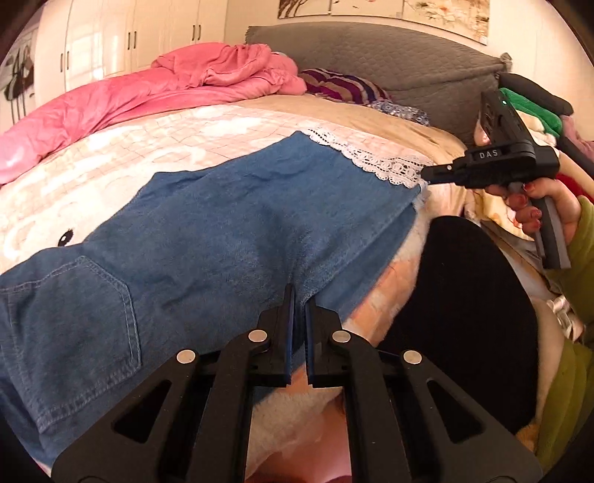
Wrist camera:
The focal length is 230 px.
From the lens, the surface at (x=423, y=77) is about 88.8 cm away.
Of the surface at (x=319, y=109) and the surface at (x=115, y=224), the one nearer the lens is the surface at (x=115, y=224).
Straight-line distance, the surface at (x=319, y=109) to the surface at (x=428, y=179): 60.1 cm.
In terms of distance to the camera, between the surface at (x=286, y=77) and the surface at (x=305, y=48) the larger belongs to the surface at (x=305, y=48).
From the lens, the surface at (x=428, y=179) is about 24.1 cm away.
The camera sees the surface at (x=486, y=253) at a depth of 20.2 cm.
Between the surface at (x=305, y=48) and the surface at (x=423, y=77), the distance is 90.2 cm.
